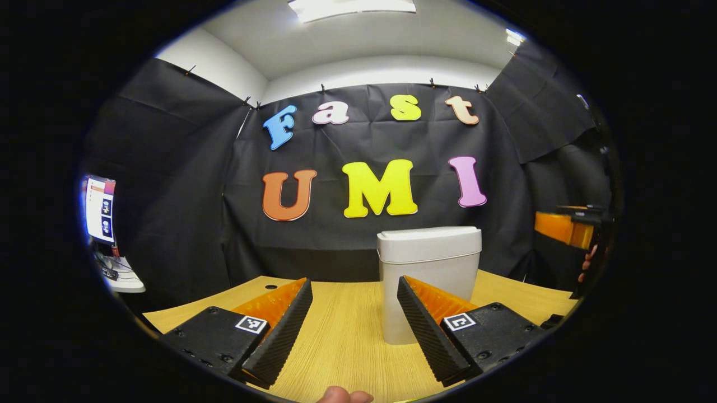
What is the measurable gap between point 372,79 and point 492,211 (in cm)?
128.4

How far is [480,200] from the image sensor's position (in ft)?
2.407

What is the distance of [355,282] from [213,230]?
2.494 feet

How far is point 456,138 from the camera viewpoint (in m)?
0.820

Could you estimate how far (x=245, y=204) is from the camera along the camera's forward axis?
2.609 ft

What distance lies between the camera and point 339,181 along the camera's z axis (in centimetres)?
83.4

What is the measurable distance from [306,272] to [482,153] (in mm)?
1141

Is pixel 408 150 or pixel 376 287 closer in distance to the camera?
pixel 376 287

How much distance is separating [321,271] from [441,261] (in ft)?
1.972

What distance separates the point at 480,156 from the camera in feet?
2.533

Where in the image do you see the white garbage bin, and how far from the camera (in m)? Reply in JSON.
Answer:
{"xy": [428, 263], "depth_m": 0.264}

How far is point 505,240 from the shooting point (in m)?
0.653

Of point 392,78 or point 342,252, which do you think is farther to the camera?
point 392,78

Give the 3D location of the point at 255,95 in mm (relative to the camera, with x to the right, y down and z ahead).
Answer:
(-865, -1071, 1082)

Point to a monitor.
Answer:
(99, 208)

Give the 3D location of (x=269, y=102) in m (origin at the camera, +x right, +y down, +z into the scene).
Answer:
(-0.662, -0.894, 1.042)

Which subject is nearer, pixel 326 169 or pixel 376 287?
pixel 376 287

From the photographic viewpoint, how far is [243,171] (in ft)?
2.697

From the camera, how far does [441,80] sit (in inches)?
36.07
